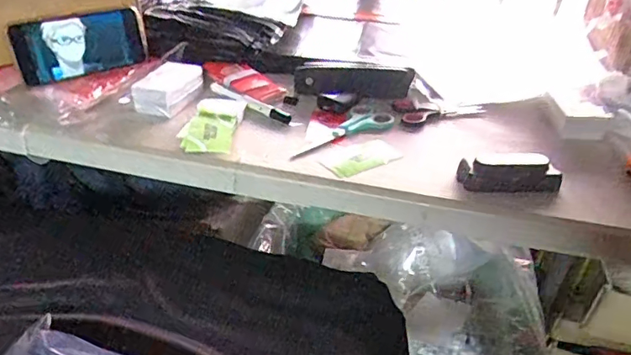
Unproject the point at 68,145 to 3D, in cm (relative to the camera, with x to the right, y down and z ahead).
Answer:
(-29.6, -3.8, 60.5)

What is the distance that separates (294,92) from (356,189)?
232 mm

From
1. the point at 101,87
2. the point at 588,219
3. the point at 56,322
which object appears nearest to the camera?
the point at 56,322

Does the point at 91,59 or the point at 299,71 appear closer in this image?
the point at 91,59

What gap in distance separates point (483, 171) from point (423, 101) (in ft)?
0.62

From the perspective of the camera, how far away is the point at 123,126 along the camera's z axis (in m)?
0.63

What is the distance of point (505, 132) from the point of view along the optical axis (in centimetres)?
66.6

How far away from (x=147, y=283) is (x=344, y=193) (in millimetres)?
223

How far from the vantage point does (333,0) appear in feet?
3.70

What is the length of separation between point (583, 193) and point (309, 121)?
1.120 ft

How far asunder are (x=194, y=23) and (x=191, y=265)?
42.0cm

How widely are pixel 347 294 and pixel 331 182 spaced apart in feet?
0.40

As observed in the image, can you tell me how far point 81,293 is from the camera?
1.567ft

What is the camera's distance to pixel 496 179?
550 millimetres

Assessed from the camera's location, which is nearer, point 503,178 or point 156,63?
point 503,178

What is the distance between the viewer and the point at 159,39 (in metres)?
0.80

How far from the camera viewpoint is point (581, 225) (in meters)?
0.52

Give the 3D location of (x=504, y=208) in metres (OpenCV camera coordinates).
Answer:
(0.200, 0.033, 0.530)

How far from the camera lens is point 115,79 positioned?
0.69 m

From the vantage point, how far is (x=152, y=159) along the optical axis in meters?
0.59

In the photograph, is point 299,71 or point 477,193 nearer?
point 477,193

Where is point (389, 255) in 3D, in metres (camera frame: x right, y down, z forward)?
(0.119, 0.126, 0.806)

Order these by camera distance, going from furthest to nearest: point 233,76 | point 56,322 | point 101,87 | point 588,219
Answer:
point 233,76 > point 101,87 > point 588,219 > point 56,322
